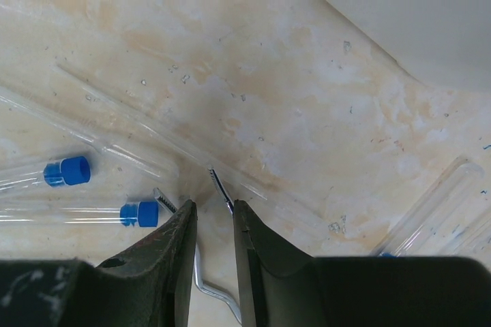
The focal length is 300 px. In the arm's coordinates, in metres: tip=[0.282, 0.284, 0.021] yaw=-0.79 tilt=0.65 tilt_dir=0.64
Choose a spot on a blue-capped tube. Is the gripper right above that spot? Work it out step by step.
Blue-capped tube: at (65, 172)
Going straight down, the gripper lands at: (215, 202)
Error right in the picture ≈ -0.067 m
Error up in the picture ≈ 0.020 m
Picture right, in the arm's axes = (cos(yaw), sin(yaw)) = (cos(-0.79), sin(-0.79)) = (0.704, -0.710)
Picture up, in the arm's axes = (-sin(yaw), cos(yaw)) = (0.710, 0.704)
Move = error right × picture right + error up × picture up = -0.067 × (0.704, -0.710) + 0.020 × (0.710, 0.704) = (-0.033, 0.062) m
Target = tip + move = (0.282, 0.284) + (-0.033, 0.062) = (0.249, 0.346) m
Distance to move = √((-0.033)² + 0.062²) = 0.070 m
Lined up (within 0.02 m)? 0.070 ≥ 0.02, so no
